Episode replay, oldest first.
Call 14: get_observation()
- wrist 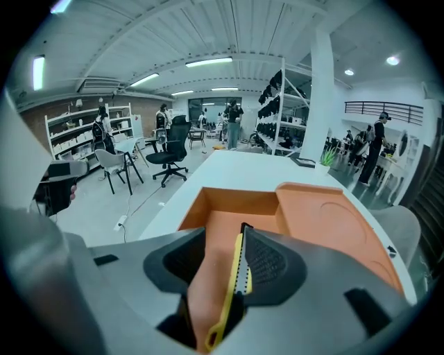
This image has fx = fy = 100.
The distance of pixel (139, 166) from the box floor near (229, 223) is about 3.10 m.
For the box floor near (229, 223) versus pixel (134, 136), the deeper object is pixel (134, 136).
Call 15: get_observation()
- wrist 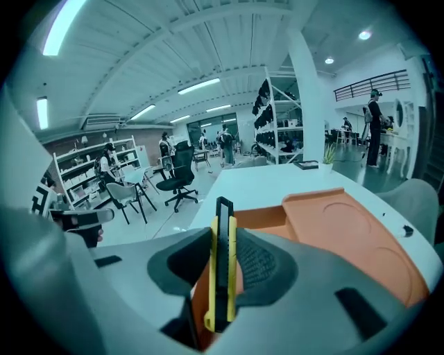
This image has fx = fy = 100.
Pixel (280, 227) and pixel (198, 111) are 5.82 m apart.
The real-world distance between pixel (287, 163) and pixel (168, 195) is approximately 2.43 m.
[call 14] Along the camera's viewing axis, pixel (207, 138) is 5.63 m out.
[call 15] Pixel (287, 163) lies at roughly 0.58 m from the camera.
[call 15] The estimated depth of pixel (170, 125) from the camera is 4.97 m.
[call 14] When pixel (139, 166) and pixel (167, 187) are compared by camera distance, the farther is pixel (139, 166).
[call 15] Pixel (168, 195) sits 2.25 m from the camera.
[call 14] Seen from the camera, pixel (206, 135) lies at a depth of 5.58 m.
